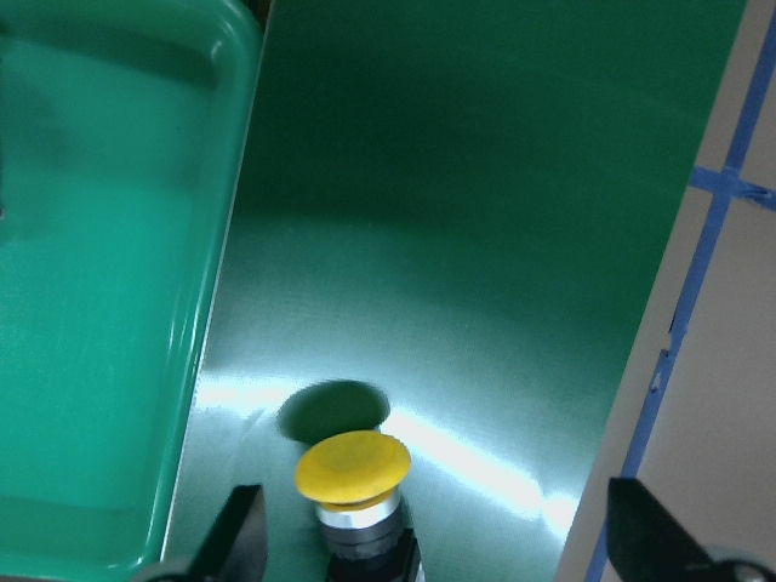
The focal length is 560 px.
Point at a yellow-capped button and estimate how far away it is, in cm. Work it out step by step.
Location: (352, 467)
Opposite edges: (296, 479), (409, 457)
Size in the image = sqrt((409 - 296)**2 + (479 - 457)**2) = 115 px
Physical size ~ 3.8 cm
Depth = focal length * physical size / size in the image = 560 * 3.8 / 115 = 18.5 cm
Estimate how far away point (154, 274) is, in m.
0.242
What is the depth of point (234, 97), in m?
0.210
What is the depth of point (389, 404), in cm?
19.9
